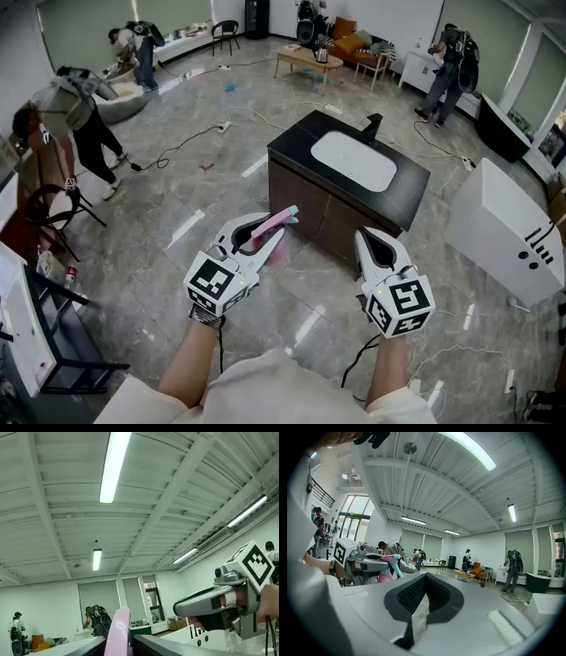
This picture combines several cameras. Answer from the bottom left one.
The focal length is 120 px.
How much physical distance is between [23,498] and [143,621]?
529.5cm

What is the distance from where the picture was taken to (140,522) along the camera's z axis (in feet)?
9.176

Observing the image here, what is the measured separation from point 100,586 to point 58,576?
174.5 cm

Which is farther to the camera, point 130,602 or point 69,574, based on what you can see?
point 130,602

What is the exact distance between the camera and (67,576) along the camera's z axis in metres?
3.847

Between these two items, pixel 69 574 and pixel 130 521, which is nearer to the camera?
pixel 130 521

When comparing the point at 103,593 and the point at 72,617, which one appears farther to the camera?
the point at 103,593

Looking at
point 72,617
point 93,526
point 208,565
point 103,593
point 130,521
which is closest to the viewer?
point 93,526

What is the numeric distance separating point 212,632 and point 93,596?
404.5cm

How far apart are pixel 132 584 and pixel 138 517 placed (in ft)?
11.078

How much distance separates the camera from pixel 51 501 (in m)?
1.615

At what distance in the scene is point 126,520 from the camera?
8.477 feet

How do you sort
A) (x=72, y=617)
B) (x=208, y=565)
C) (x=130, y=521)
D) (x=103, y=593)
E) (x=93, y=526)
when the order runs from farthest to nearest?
(x=208, y=565) > (x=103, y=593) > (x=72, y=617) > (x=130, y=521) > (x=93, y=526)

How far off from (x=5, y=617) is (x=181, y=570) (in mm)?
7676

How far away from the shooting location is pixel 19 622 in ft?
6.430

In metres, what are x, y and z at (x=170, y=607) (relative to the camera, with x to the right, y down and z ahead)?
(1.457, 2.711, 4.916)

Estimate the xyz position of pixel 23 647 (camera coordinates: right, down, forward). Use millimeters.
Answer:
(-3314, 2784, 1613)

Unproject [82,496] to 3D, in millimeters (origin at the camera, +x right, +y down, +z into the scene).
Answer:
(-850, -776, 1792)

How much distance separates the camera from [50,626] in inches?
109.21

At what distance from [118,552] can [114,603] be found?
2.207 meters

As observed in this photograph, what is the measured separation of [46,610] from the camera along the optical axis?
301.4 cm

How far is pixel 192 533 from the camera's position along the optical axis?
383.1cm

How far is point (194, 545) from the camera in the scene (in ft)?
15.064
